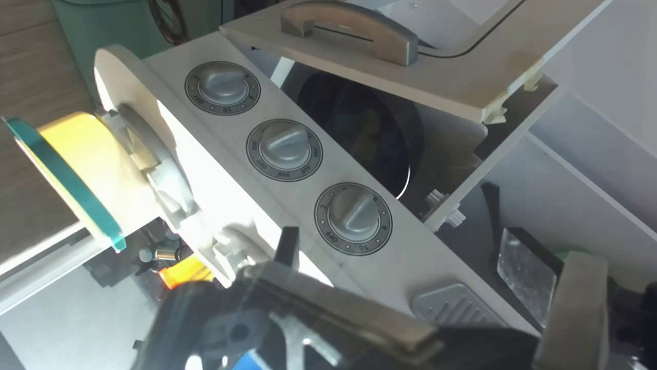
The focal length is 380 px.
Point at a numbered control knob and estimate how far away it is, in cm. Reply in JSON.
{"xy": [352, 212], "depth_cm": 26.2}
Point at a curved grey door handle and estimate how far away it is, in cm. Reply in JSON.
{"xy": [395, 39], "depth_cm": 24.8}
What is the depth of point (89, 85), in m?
2.347
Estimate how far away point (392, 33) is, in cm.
24.9
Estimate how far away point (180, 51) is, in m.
0.315
